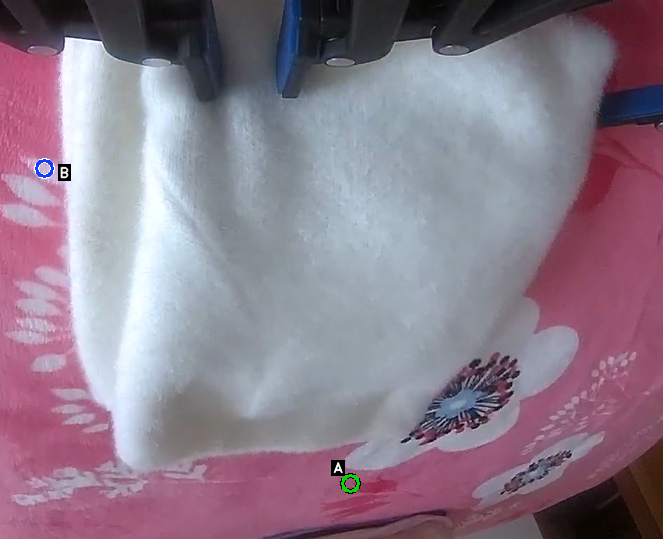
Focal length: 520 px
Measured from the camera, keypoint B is 7in away.
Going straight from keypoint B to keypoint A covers 18in.
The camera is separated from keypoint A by 21in.
